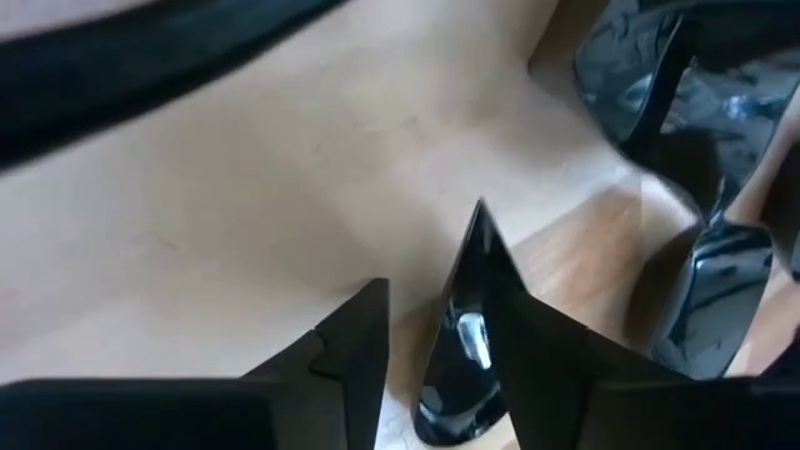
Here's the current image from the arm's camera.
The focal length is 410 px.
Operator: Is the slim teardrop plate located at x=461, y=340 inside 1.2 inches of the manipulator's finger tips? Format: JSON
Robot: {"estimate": true}
